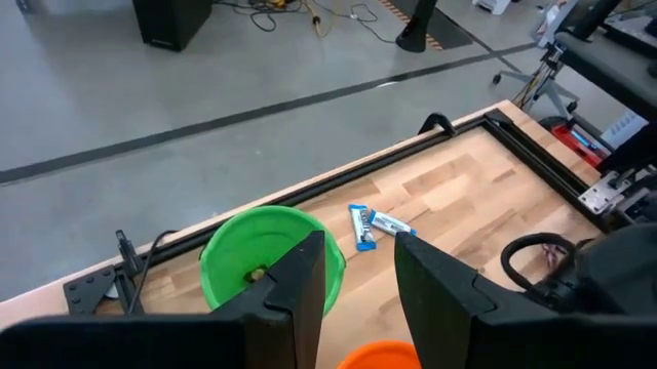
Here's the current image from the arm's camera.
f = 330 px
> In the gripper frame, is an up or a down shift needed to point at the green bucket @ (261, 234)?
Down
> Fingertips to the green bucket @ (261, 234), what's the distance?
Approx. 37.6 cm
